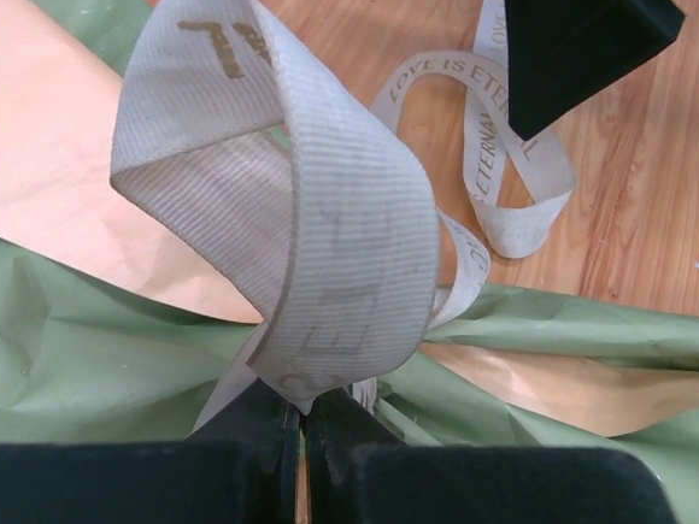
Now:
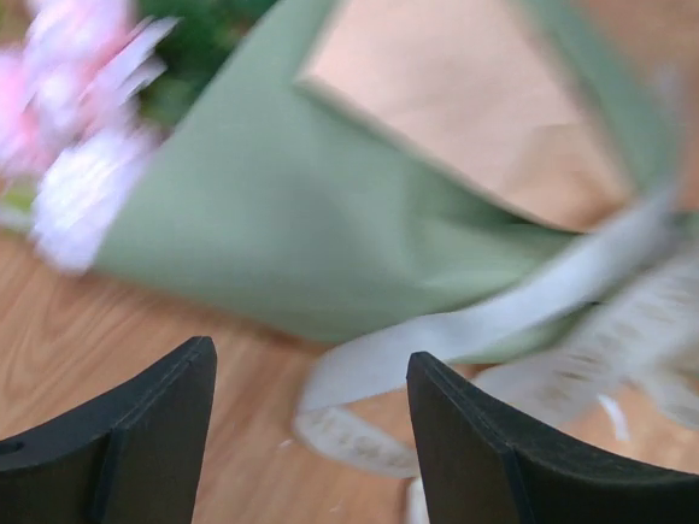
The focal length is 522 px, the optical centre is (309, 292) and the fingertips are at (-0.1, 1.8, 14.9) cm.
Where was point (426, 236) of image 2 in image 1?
[36, 352]
